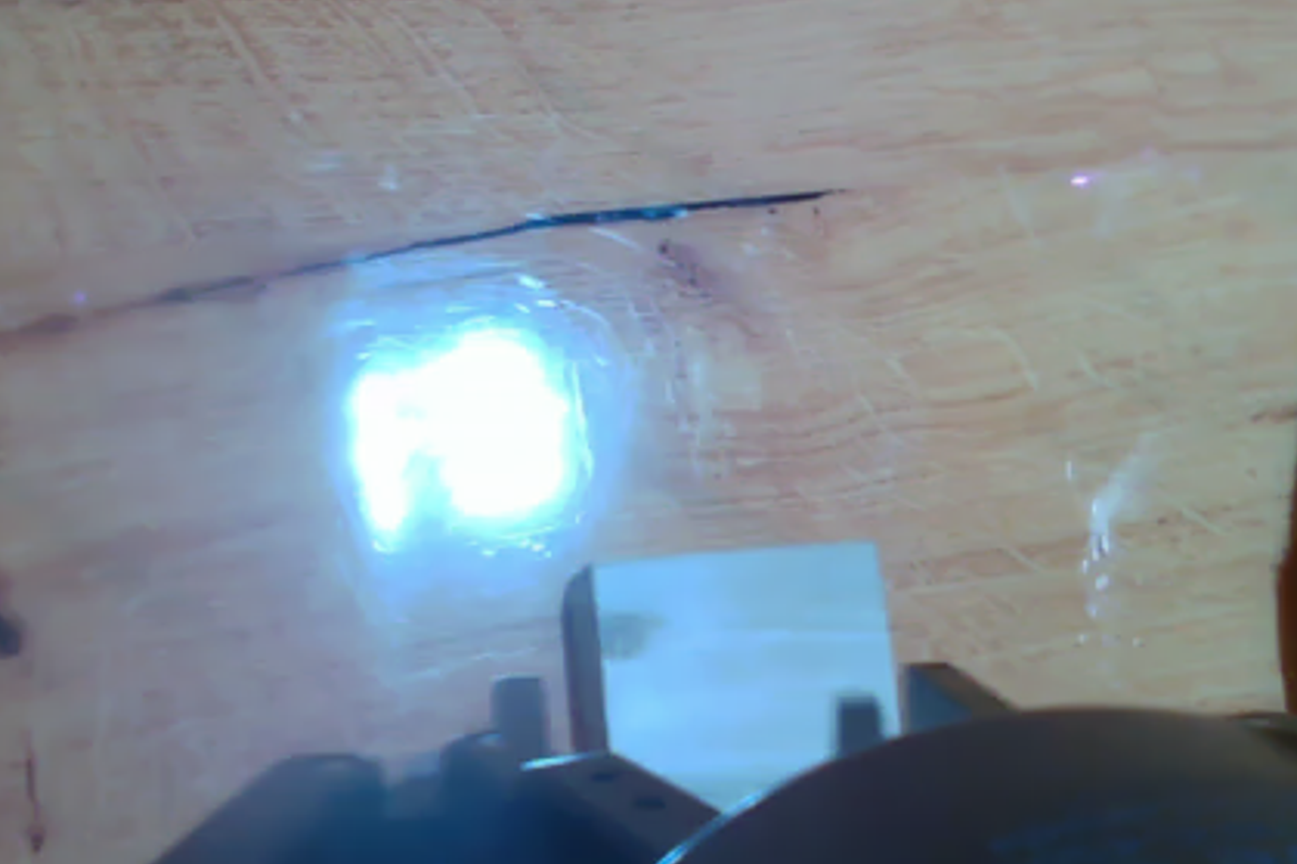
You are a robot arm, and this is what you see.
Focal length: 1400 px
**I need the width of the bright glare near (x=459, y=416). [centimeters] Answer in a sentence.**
My estimate is 4.7 cm.

